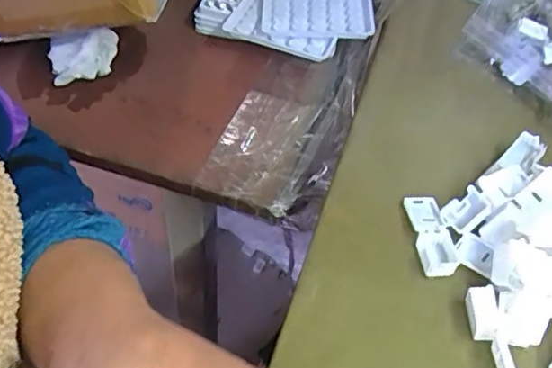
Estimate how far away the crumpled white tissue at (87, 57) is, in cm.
49.5
